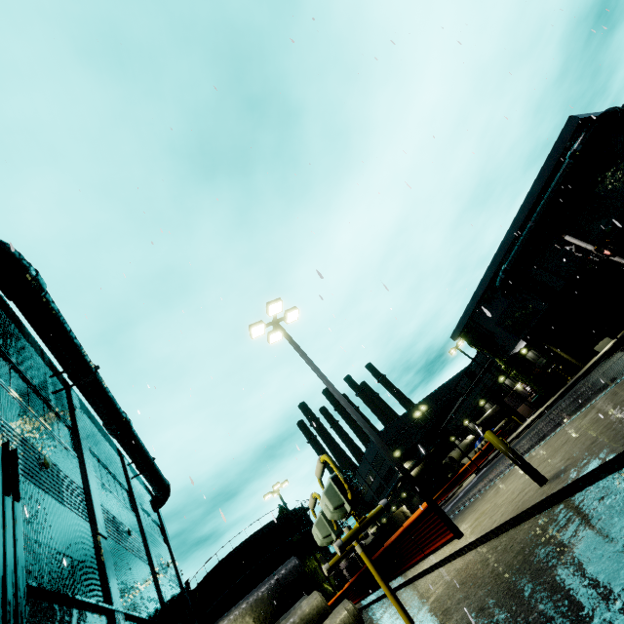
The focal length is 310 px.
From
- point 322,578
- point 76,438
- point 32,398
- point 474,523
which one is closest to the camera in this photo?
point 474,523

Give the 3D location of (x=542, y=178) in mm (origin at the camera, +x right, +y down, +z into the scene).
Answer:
(17437, -10064, 23594)

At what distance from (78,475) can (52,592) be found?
629cm

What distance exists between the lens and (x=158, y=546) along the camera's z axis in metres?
21.0

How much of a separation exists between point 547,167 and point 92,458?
3449cm

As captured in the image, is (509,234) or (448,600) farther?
(509,234)

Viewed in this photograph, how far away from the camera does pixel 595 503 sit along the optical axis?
3.82 metres

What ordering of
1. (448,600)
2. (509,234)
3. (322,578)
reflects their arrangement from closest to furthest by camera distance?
(448,600) < (509,234) < (322,578)

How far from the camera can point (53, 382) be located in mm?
14195

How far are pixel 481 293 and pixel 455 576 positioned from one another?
29.0 meters

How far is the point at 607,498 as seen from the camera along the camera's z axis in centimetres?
365

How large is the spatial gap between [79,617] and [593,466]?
40.8 feet

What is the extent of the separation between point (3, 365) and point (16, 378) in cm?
76

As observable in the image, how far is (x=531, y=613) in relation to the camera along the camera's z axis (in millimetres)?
2996

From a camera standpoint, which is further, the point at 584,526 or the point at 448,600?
the point at 448,600

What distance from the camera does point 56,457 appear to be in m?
11.1

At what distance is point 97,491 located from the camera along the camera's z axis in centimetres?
1303

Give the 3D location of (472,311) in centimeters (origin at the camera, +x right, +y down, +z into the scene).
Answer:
(1666, -5, 3241)

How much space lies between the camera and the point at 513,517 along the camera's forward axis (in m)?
5.75

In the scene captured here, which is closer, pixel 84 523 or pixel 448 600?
pixel 448 600

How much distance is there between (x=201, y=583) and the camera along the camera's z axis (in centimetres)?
3878

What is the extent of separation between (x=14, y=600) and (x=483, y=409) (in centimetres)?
5644

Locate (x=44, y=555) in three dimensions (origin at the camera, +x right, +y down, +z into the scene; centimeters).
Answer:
(-684, 621, 797)
